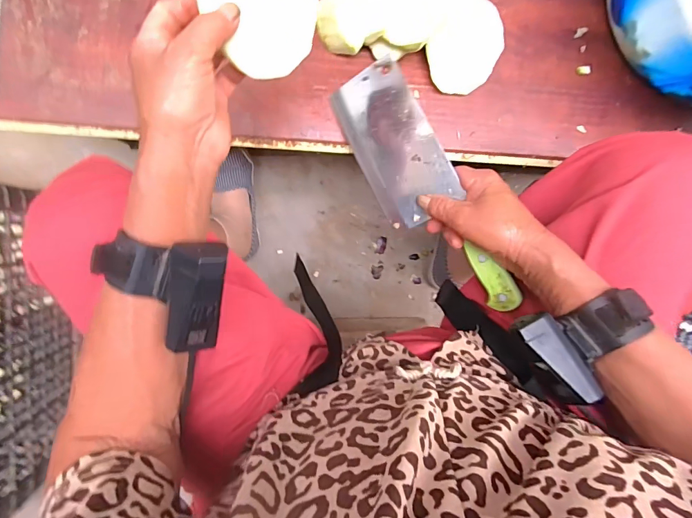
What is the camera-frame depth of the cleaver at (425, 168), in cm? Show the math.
Edges: (367, 66), (499, 311)
Physical size across the line of sight ≈ 29.7 cm
Size in pixels = √((499 − 367)² + (311 − 66)²) = 278 px
Focal length ≈ 390 px
Depth = focal length × physical size ÷ size in pixels = 390 × 29.7 ÷ 278 = 41.7 cm
